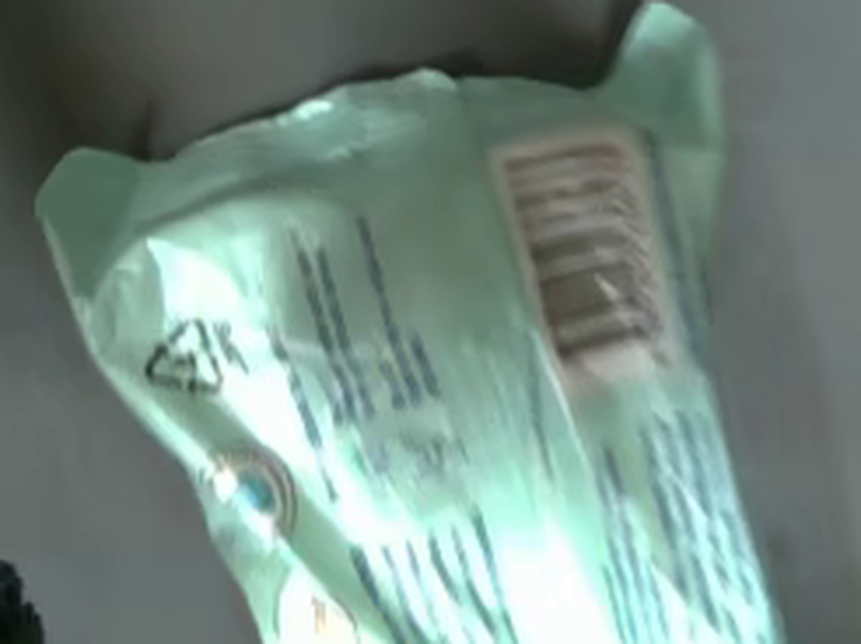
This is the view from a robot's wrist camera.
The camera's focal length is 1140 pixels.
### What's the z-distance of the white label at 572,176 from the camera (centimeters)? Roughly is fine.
13

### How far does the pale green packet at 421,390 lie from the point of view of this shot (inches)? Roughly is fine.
5

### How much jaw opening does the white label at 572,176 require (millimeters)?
16

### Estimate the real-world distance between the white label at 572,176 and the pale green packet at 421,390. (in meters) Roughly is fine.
0.03

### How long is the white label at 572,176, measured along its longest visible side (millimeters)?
29

